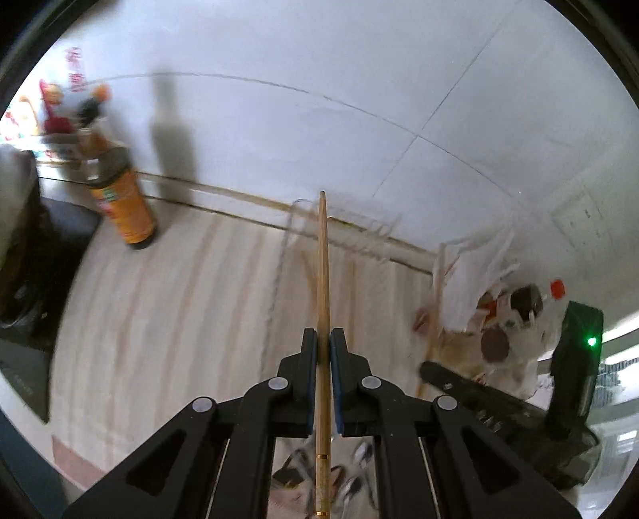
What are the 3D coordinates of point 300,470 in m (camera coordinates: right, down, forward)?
(-0.027, 0.256, 0.236)

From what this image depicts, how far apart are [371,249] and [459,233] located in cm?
14.0

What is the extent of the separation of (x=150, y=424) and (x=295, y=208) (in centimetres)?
35.5

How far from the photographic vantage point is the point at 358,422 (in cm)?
6.6

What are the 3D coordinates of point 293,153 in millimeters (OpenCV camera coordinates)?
(-30, -132, 247)

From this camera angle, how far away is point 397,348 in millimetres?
341

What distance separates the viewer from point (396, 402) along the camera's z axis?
2.60 inches

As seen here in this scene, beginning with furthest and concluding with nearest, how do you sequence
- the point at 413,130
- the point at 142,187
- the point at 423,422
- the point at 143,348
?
the point at 142,187
the point at 143,348
the point at 413,130
the point at 423,422

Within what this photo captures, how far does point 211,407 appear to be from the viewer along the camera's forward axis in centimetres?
6.1

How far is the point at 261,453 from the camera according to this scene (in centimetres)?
4.6

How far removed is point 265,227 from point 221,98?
205 millimetres

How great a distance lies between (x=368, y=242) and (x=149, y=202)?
0.365 metres

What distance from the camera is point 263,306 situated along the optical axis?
1.028 ft

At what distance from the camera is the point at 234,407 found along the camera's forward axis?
6.6 centimetres

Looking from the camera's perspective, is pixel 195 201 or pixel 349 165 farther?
pixel 195 201

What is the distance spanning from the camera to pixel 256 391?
0.071 metres

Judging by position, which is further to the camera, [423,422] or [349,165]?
[349,165]
